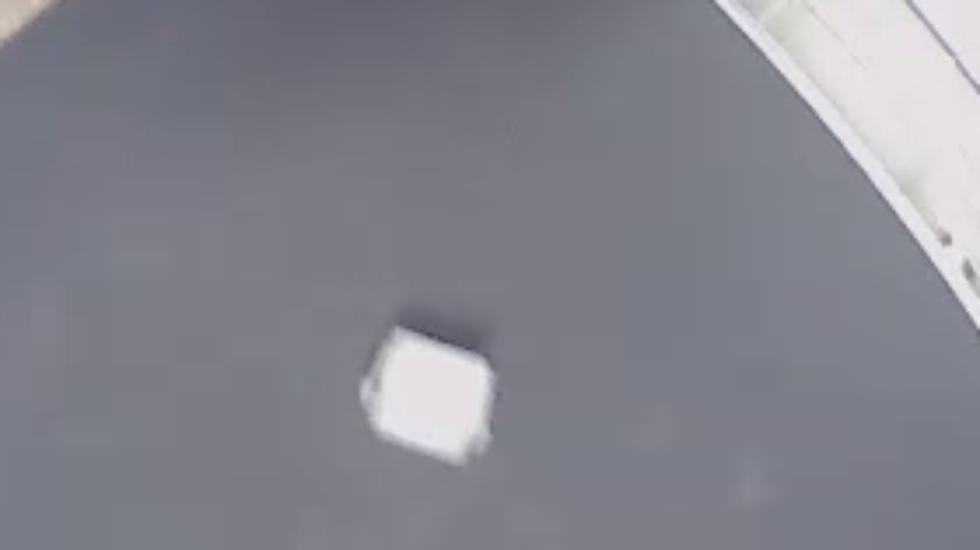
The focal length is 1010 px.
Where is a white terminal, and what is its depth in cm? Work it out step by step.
Position in the image: (432, 390)
Edge pixels: (369, 374), (487, 417)
Apparent size = sqrt((487 - 369)^2 + (417 - 374)^2) = 126 px
Real size: about 3.1 cm
Distance = focal length * real size / apparent size = 1010 * 3.1 / 126 = 24.8 cm
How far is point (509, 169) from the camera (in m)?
0.277
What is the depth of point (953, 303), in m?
0.300
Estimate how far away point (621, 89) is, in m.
0.291
